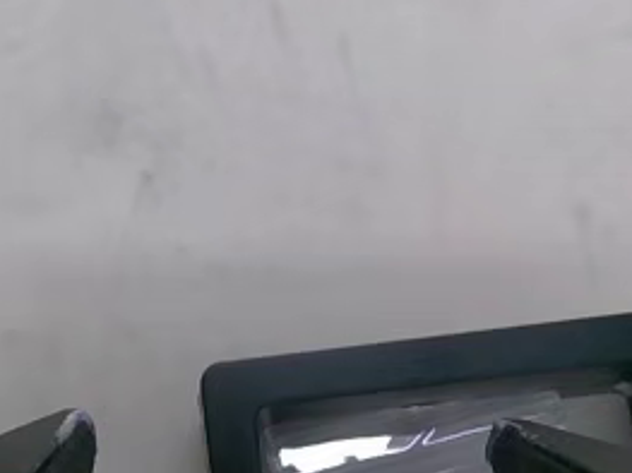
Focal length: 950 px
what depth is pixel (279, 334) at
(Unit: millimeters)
135

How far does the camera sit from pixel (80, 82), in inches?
6

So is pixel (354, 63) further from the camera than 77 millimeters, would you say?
Yes

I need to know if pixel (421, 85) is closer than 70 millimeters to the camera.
No

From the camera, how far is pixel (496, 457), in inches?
4

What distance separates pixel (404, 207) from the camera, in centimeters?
14

